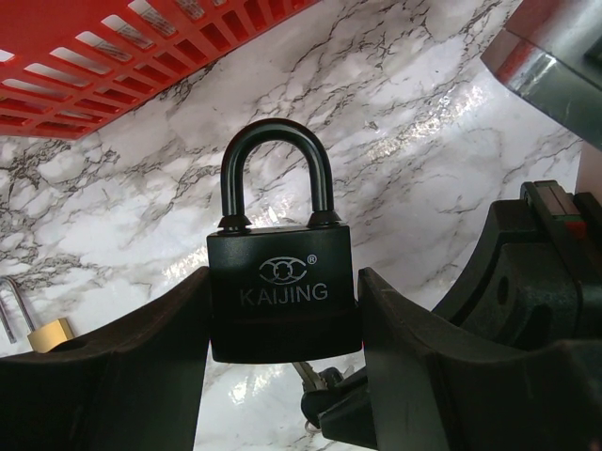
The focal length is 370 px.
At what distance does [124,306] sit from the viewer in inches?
11.43

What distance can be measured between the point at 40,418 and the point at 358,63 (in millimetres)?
269

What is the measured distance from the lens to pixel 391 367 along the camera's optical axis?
8.8 cm

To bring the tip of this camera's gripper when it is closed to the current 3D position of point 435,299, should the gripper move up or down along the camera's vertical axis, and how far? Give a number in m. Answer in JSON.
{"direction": "down", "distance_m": 0.032}

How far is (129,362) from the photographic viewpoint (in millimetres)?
71

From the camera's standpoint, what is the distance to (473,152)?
0.259m

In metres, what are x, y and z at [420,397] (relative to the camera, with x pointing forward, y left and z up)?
(0.066, -0.021, -0.030)

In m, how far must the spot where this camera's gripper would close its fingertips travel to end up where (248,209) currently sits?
0.137

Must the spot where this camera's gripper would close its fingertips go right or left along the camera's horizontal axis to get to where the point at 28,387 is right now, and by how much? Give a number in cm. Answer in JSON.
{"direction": "left", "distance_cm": 3.0}

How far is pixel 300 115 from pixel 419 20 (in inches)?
4.19

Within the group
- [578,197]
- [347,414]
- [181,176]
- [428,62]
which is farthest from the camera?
[181,176]

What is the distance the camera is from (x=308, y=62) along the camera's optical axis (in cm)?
26.7

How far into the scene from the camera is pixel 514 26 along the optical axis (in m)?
0.087

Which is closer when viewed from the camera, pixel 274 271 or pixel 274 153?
pixel 274 271

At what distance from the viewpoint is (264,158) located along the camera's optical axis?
0.274 m

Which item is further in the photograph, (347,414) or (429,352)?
(347,414)

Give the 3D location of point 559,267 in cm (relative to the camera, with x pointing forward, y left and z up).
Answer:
(9.0, -6.3, -0.9)

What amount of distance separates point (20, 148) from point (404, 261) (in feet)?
1.033

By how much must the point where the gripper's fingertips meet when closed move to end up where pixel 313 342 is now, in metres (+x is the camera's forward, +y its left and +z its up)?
(-0.019, -0.010, -0.021)

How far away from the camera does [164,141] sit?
0.921ft

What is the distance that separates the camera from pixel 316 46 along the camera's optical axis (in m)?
0.266

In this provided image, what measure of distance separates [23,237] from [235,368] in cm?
20.2

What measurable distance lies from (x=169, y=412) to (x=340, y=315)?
6.3 cm

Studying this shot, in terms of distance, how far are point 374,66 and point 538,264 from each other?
212mm

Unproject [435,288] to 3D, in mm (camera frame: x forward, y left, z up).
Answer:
(266, -96, -43)

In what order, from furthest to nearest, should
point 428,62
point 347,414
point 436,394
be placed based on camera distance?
point 428,62, point 347,414, point 436,394

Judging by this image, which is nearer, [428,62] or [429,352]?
[429,352]
